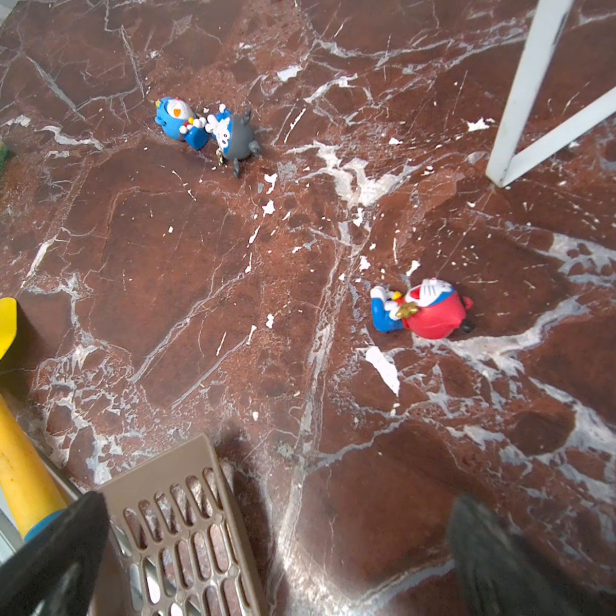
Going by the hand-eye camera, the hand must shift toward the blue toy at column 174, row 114 up.
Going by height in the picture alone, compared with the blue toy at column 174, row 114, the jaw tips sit lower.
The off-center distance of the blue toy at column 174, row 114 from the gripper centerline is 7.7 cm to the left.
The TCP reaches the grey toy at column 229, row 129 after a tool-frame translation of 2.8 cm to the left, 8.4 cm up and 22.0 cm forward.
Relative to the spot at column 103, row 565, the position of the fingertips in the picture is higher.
